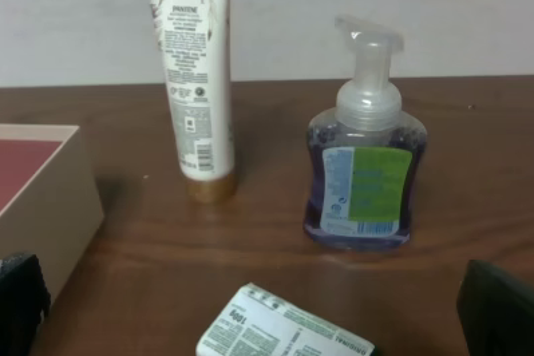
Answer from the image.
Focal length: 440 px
To bring the white tube to the wrapped soap bar, is the motion to the right or to the left in the image? Right.
In the picture, is the purple soap pump bottle further left or further right than the white tube? Right.
Relative to the photo, should the purple soap pump bottle be pushed down or up so it arrives at the wrapped soap bar? Down.
So if the arm pushes the gripper 30 cm forward, do the fingertips end up past the purple soap pump bottle or not? Return a boolean. True
